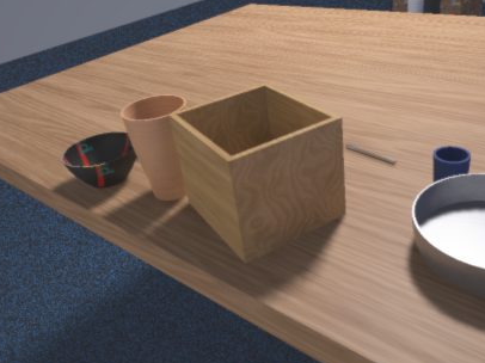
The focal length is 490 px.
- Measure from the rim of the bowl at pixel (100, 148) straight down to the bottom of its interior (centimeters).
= 4
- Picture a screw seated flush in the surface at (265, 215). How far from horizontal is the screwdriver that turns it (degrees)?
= 0
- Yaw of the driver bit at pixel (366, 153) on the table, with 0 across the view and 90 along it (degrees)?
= 50
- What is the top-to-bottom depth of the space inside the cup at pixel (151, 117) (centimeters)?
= 9
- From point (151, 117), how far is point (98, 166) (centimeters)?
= 7
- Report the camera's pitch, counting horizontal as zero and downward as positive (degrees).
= 31
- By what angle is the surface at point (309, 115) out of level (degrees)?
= 89
